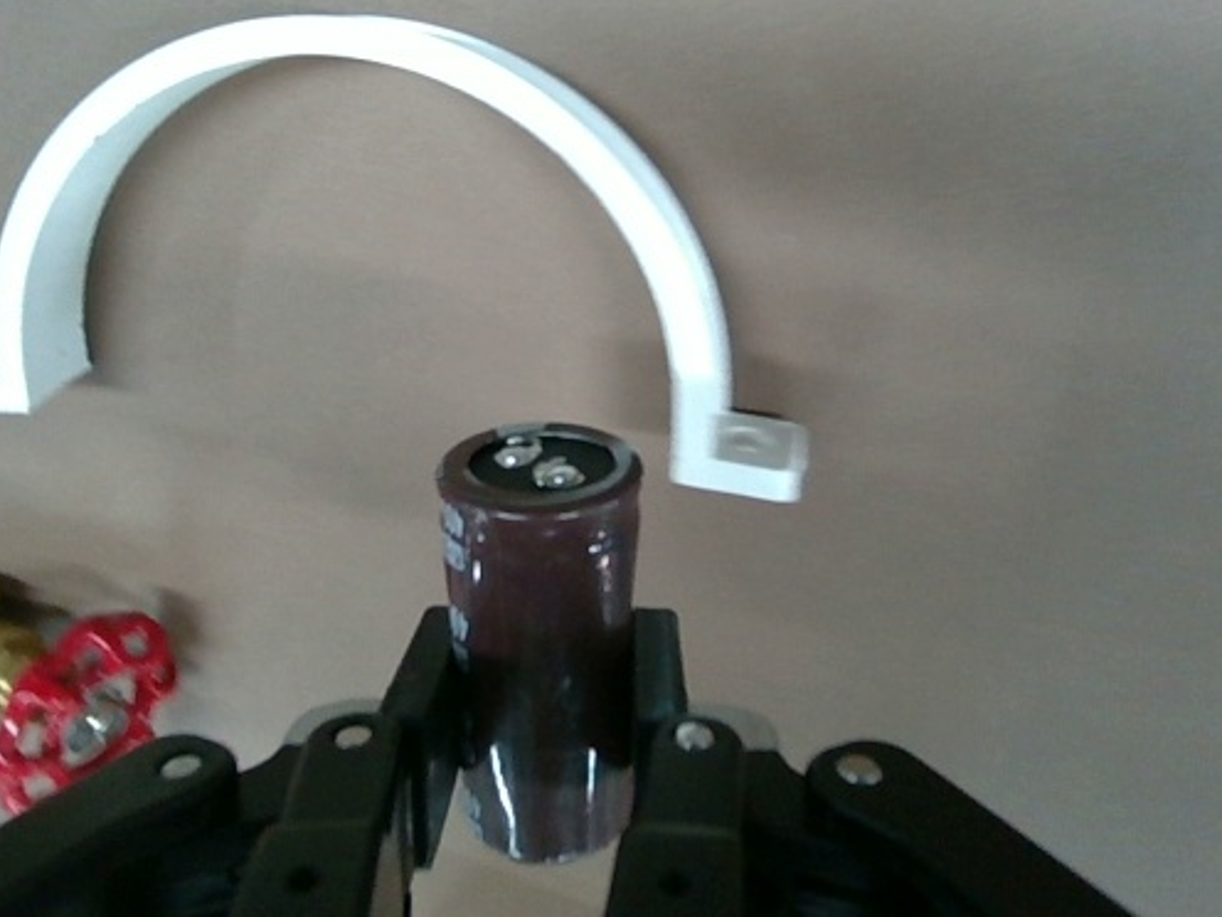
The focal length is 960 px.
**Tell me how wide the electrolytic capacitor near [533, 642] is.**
2.7 centimetres

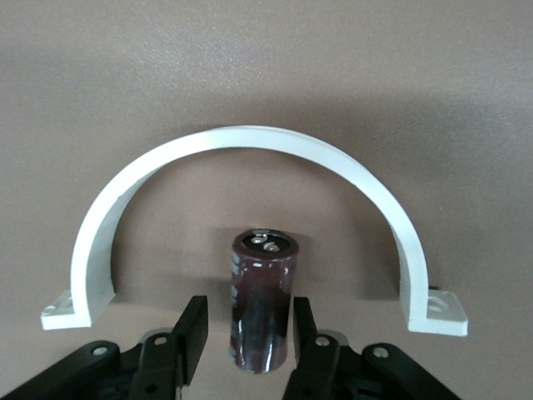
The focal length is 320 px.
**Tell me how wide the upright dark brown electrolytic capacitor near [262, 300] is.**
2.6 centimetres

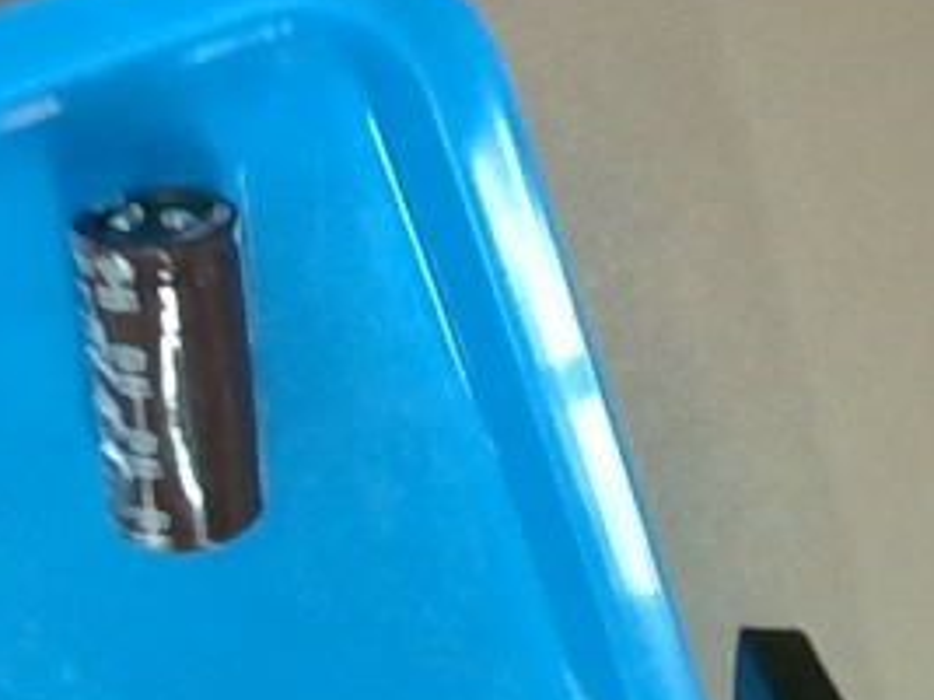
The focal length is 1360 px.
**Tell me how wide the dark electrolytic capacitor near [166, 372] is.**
2.7 centimetres

